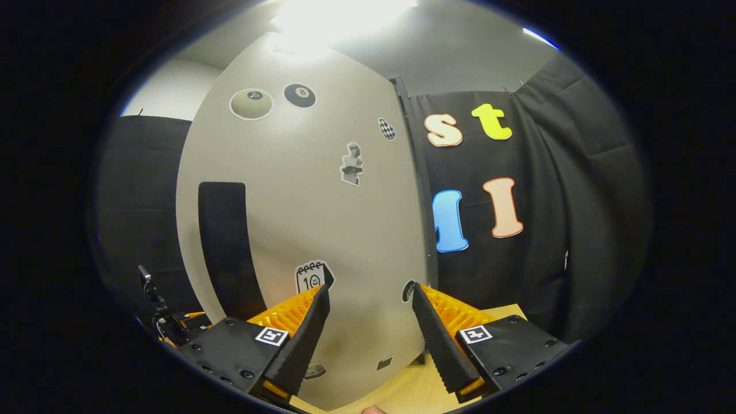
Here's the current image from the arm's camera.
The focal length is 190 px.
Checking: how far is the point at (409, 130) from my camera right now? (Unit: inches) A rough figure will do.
Close to 13 inches.
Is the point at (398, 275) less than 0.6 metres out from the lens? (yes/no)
Yes
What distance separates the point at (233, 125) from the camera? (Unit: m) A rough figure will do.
Somewhere near 0.11 metres.
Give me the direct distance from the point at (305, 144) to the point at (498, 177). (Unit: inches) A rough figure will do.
I get 33 inches.
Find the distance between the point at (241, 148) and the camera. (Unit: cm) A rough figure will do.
Depth: 12 centimetres.
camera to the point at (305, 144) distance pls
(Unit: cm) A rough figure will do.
I'd say 17 centimetres.
